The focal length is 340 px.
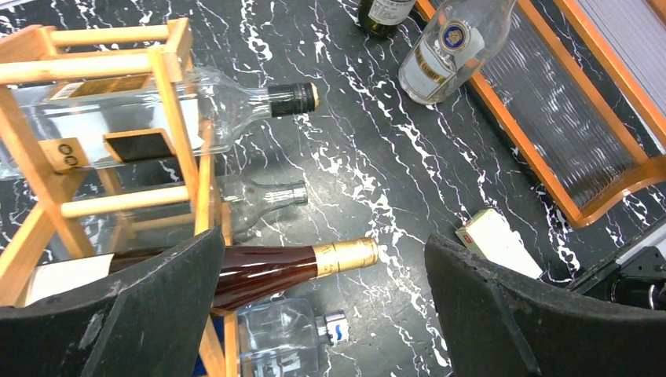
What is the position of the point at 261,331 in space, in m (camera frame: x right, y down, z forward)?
(-0.064, 0.138, 0.334)

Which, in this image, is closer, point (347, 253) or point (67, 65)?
point (67, 65)

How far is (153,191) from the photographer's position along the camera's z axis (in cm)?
27.8

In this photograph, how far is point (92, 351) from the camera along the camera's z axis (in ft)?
0.22

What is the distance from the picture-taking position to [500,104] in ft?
1.69

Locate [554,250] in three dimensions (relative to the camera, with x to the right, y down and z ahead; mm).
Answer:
(343, 88, 507)

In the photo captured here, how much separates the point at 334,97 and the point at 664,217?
57.2 centimetres

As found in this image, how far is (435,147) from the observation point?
0.51 meters

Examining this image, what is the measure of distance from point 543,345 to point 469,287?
0.04m

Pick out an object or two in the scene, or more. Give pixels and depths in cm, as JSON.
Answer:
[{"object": "black cap", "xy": [291, 100], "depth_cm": 31.5}]

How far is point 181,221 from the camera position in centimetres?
36.3

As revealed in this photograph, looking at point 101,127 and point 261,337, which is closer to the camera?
point 101,127

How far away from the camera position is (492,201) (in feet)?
1.66

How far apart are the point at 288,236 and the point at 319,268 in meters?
0.15

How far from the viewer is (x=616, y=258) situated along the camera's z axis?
523mm

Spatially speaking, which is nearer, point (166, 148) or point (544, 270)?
point (166, 148)

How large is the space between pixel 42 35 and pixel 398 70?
1.405 ft

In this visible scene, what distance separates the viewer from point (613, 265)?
52.0 cm
